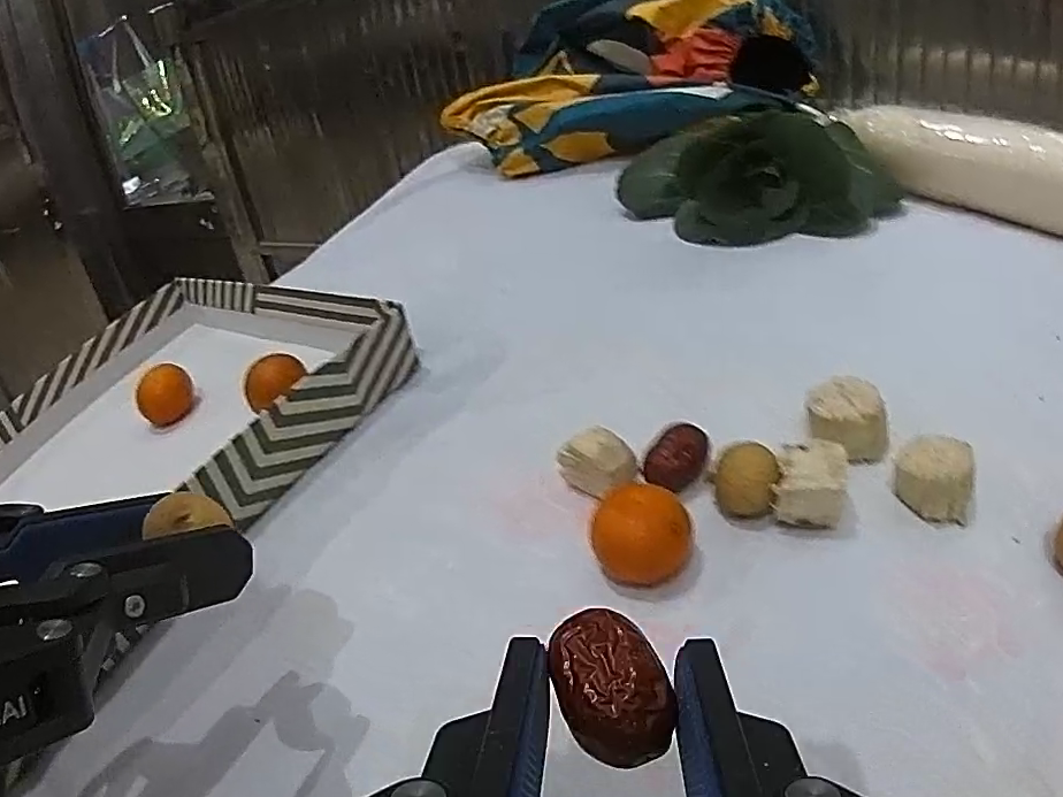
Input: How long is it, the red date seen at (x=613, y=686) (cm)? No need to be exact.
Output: 3 cm
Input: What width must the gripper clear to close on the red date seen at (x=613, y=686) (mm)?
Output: 18 mm
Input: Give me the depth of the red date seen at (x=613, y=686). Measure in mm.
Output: 112 mm
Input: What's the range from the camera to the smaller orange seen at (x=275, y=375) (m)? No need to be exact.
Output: 0.30 m
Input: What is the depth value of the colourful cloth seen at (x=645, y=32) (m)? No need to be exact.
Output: 0.53 m
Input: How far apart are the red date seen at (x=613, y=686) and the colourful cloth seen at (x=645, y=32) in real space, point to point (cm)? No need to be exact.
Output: 61 cm
